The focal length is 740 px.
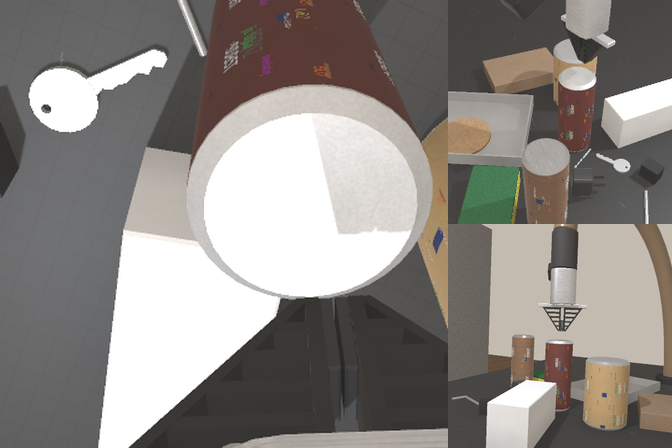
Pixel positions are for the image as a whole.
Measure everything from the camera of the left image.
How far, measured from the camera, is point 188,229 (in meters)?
0.252

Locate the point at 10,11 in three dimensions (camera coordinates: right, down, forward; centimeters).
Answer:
(-7.7, -7.7, 27.2)

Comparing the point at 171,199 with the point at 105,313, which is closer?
the point at 171,199

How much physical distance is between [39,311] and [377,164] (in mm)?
232

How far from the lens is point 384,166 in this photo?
0.494 feet

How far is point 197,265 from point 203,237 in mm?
88

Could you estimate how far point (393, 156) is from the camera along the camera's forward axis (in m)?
0.149

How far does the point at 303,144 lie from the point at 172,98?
14.7 cm

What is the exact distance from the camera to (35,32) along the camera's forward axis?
0.276 meters

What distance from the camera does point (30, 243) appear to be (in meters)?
0.325

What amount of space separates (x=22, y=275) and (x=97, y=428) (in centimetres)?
9.9

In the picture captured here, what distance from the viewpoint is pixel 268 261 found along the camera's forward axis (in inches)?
6.45

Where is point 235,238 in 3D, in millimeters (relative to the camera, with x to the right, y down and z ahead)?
(3, 3, 161)

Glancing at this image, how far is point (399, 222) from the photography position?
0.516 feet

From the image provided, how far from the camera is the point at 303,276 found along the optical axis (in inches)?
6.52

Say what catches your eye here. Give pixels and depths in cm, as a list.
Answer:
- can (303,151): 14.9 cm
- block (168,306): 26.0 cm
- key (82,90): 28.4 cm
